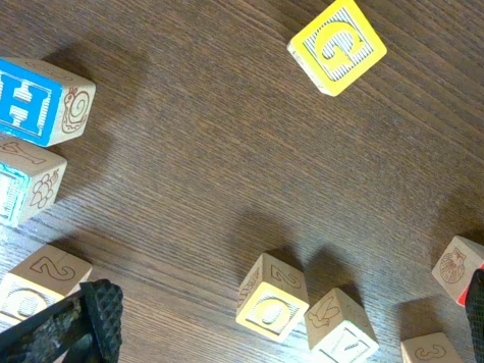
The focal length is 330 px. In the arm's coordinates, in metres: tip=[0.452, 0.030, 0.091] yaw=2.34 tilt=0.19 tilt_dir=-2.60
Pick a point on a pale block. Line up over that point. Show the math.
Pale block: at (46, 276)
Where the gripper would land: (274, 192)
Error right in the picture ≈ -0.122 m
Error up in the picture ≈ -0.039 m
Picture right, in the arm's axes = (cos(yaw), sin(yaw)) = (cos(2.34), sin(2.34)) = (-0.696, 0.718)
Picture up, in the arm's axes = (-sin(yaw), cos(yaw)) = (-0.718, -0.696)
Move = error right · picture right + error up · picture up = -0.122 · (-0.696, 0.718) + (-0.039) · (-0.718, -0.696) = (0.113, -0.060) m
New position = tip + move = (0.452, 0.030) + (0.113, -0.060) = (0.565, -0.030) m
Distance to move = √(0.113² + (-0.060)²) = 0.128 m
Lined up already (within 0.02 m)? 0.128 ≥ 0.02, so no
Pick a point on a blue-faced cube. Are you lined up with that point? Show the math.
Blue-faced cube: at (10, 172)
Where the gripper would land: (274, 192)
Error right in the picture ≈ -0.122 m
Error up in the picture ≈ 0.019 m
Picture right, in the arm's axes = (cos(yaw), sin(yaw)) = (cos(2.34), sin(2.34)) = (-0.696, 0.718)
Picture up, in the arm's axes = (-sin(yaw), cos(yaw)) = (-0.718, -0.696)
Move = error right · picture right + error up · picture up = -0.122 · (-0.696, 0.718) + 0.019 · (-0.718, -0.696) = (0.071, -0.101) m
New position = tip + move = (0.452, 0.030) + (0.071, -0.101) = (0.523, -0.071) m
Distance to move = √(0.071² + (-0.101)²) = 0.123 m
Lined up (within 0.02 m)? 0.123 ≥ 0.02, so no
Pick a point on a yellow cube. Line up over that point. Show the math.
Yellow cube: at (336, 48)
Where the gripper would land: (274, 192)
Error right in the picture ≈ 0.025 m
Error up in the picture ≈ 0.075 m
Picture right, in the arm's axes = (cos(yaw), sin(yaw)) = (cos(2.34), sin(2.34)) = (-0.696, 0.718)
Picture up, in the arm's axes = (-sin(yaw), cos(yaw)) = (-0.718, -0.696)
Move = error right · picture right + error up · picture up = 0.025 · (-0.696, 0.718) + 0.075 · (-0.718, -0.696) = (-0.071, -0.034) m
New position = tip + move = (0.452, 0.030) + (-0.071, -0.034) = (0.381, -0.004) m
Distance to move = √((-0.071)² + (-0.034)²) = 0.079 m
Lined up already (within 0.02 m)? 0.079 ≥ 0.02, so no
